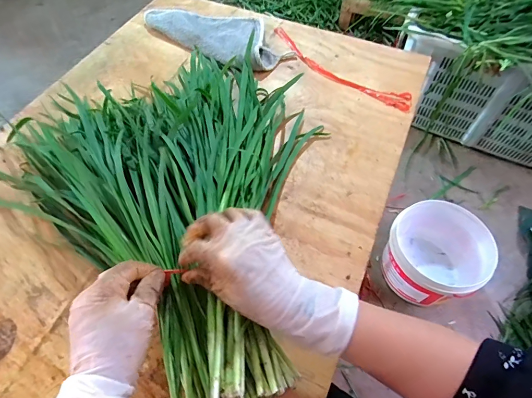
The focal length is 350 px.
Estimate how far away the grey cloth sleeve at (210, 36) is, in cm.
69.7
